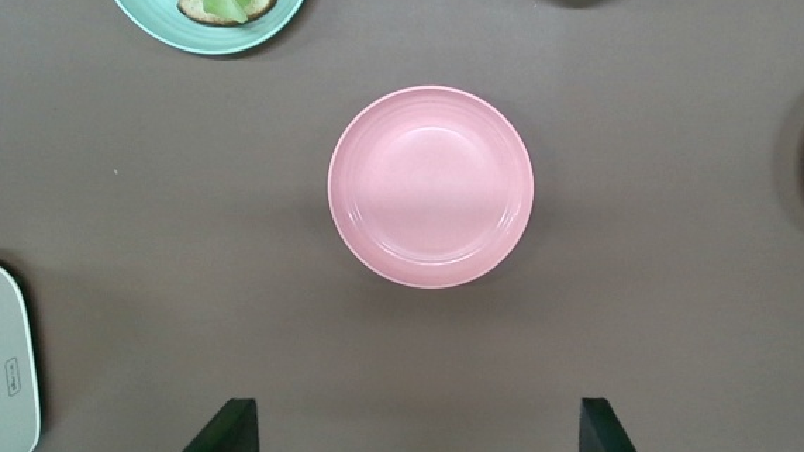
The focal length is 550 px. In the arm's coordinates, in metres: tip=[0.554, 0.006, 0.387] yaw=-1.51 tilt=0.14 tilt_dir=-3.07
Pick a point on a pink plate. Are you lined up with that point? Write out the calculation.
Pink plate: pixel (432, 185)
Spot straight below the gripper: (443, 179)
Gap right in the picture: about -0.011 m
Gap up in the picture: about -0.005 m
Picture right, in the arm's axes = (cos(yaw), sin(yaw)) = (cos(-1.51), sin(-1.51)) = (0.061, -0.998)
Picture up, in the arm's axes = (-sin(yaw), cos(yaw)) = (0.998, 0.061)
Move = gap right * picture right + gap up * picture up = -0.011 * (0.061, -0.998) + (-0.005) * (0.998, 0.061) = (-0.006, 0.011) m
Target = tip + move = (0.554, 0.006) + (-0.006, 0.011) = (0.548, 0.017) m
Distance to move = sqrt((-0.006)^2 + 0.011^2) = 0.013 m
Lined up (within 0.02 m)? 0.013 < 0.02, so yes
